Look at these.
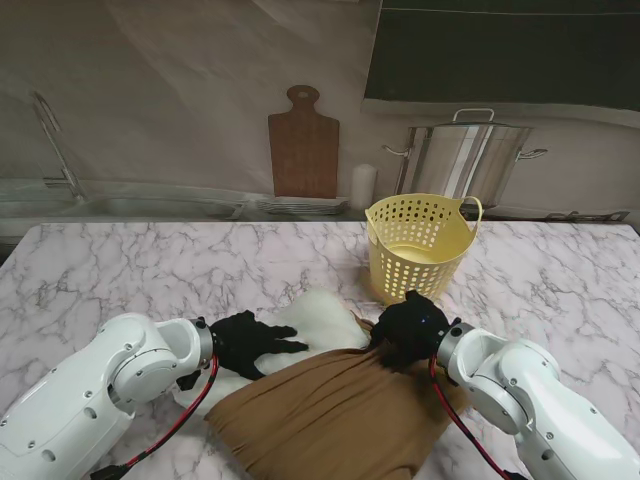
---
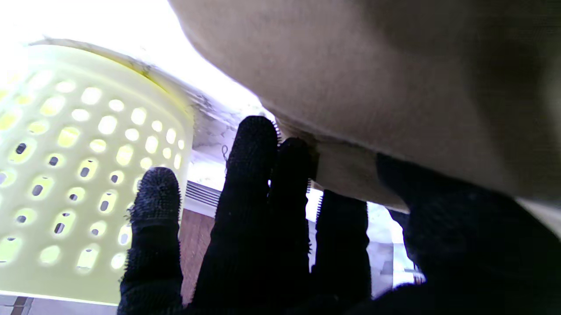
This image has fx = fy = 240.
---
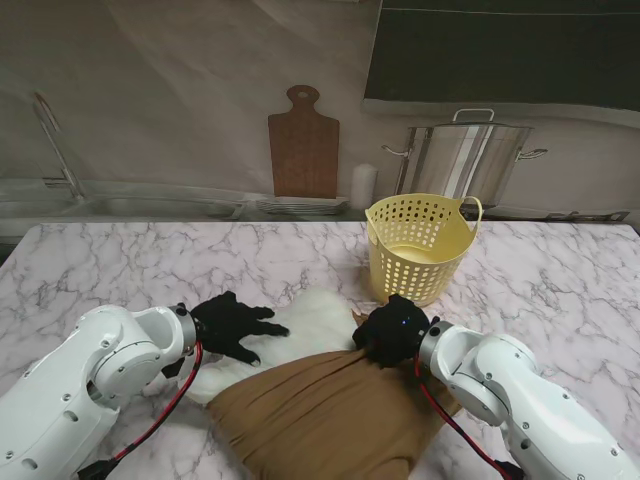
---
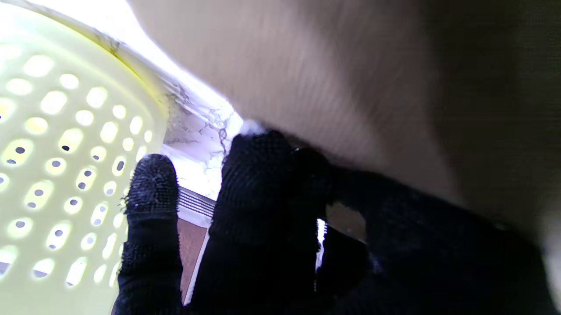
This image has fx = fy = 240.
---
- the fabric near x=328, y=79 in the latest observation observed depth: 2.7 inches.
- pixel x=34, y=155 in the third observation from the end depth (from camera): 5.6 inches.
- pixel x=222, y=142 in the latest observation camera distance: 11.1 inches.
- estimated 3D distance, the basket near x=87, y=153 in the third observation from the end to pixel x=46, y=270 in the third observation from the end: 2.8 inches.
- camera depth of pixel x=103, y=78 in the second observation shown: 6.9 inches.
